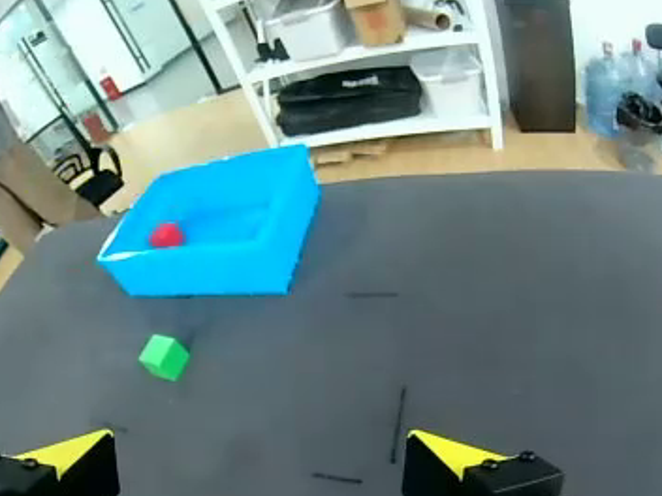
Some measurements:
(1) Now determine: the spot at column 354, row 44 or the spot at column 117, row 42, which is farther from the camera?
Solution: the spot at column 117, row 42
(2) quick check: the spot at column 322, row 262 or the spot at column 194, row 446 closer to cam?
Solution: the spot at column 194, row 446
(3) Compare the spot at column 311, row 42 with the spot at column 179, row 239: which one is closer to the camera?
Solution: the spot at column 179, row 239
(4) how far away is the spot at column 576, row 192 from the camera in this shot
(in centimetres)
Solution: 37 cm
